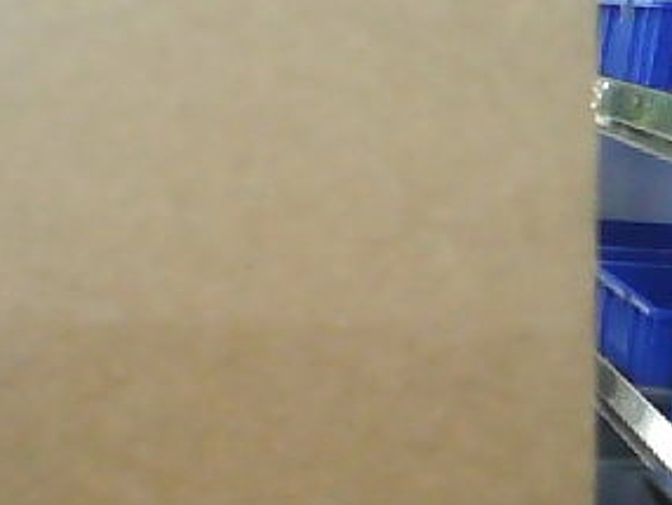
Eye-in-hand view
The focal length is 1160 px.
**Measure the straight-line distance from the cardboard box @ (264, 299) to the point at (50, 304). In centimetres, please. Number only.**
1.4

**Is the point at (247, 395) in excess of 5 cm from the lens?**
Yes

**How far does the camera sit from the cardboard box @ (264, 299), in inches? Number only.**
3.1

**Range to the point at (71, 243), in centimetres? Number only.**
7.7

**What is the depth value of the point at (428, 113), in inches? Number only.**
3.1

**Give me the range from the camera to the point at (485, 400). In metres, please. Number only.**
0.080

